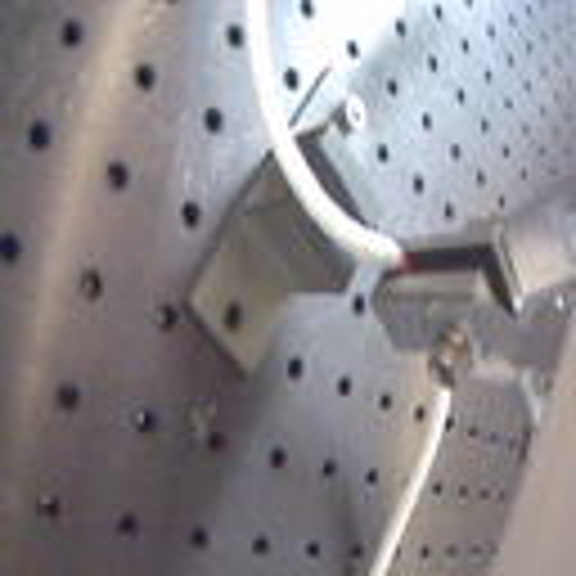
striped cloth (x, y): Not in frame
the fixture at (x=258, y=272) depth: 6 inches
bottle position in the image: Not found
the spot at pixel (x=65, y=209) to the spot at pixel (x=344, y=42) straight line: 5 inches
